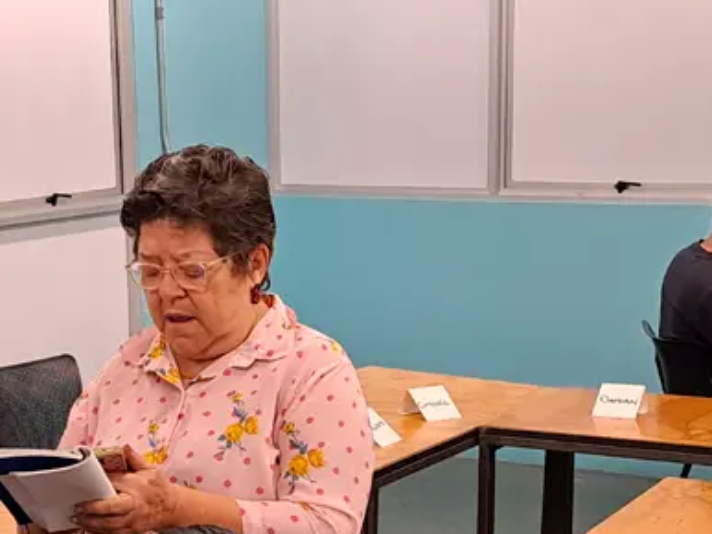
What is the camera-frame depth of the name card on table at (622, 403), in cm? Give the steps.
Edges: (594, 402), (645, 402)
Physical size parallel to the image plane ≈ 15.1 cm
Apparent size = 645 - 594 = 51 px
Focal length ≈ 1530 px
Distance from the camera = focal length * physical size / apparent size = 1530 * 15.1 / 51 = 453.0 cm
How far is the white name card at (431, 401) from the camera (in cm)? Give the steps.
Edges: (408, 390), (461, 416)
Physical size parallel to the image plane ≈ 17.5 cm
Apparent size = sqrt((461 - 408)^2 + (416 - 390)^2) = 59 px
Distance from the camera = focal length * physical size / apparent size = 1530 * 17.5 / 59 = 453.8 cm
